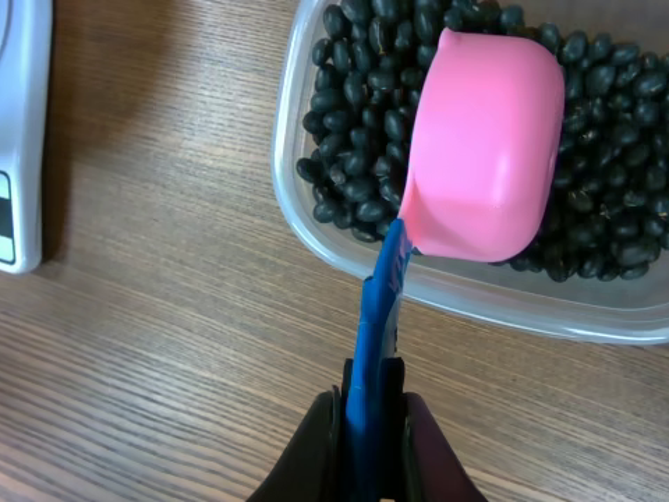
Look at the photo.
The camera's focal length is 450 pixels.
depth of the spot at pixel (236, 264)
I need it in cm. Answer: 25.4 centimetres.
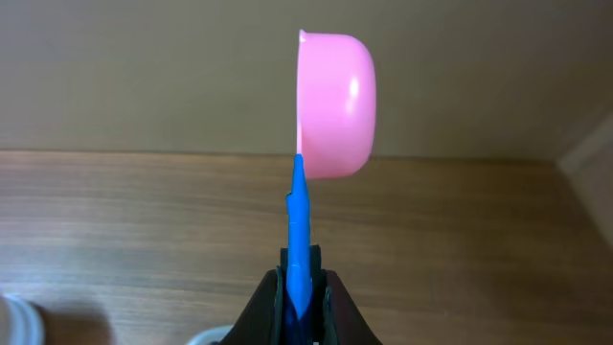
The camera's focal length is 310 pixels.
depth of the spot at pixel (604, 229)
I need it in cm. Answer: 46.2 centimetres.
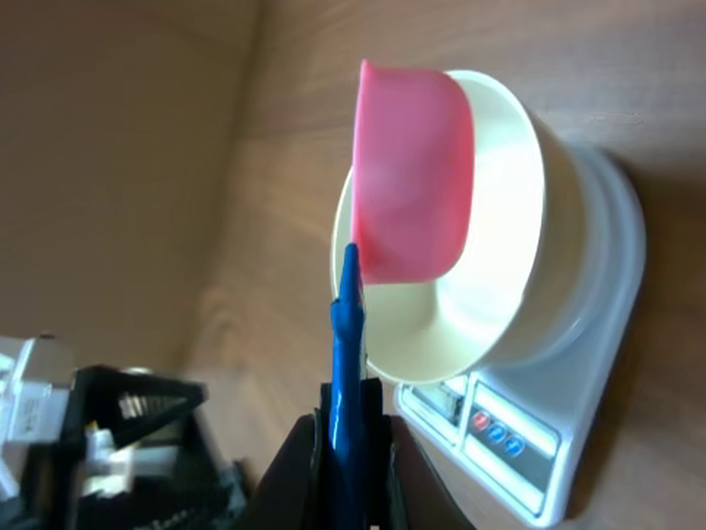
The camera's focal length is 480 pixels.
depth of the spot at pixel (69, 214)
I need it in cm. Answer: 85.3 centimetres.
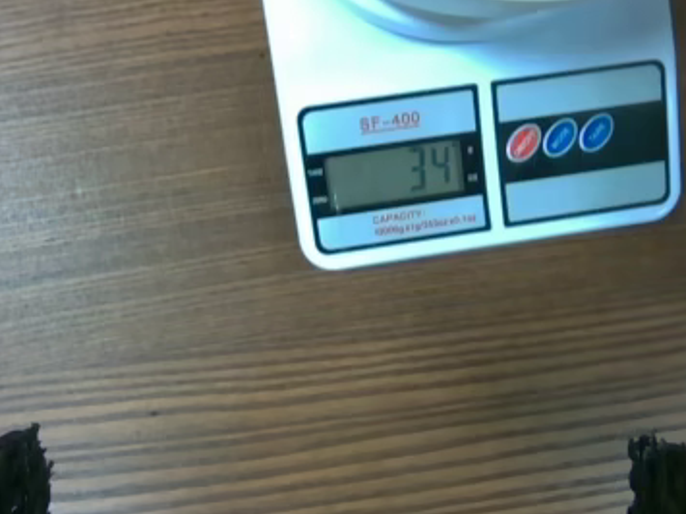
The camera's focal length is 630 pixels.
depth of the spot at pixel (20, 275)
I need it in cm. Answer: 25.2 centimetres.
